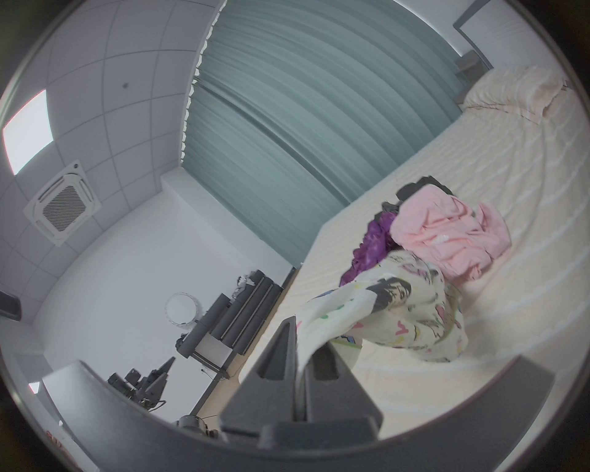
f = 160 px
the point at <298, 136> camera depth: 1.4 m
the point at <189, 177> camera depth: 2.5 m
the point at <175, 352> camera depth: 1.6 m
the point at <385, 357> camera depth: 0.3 m
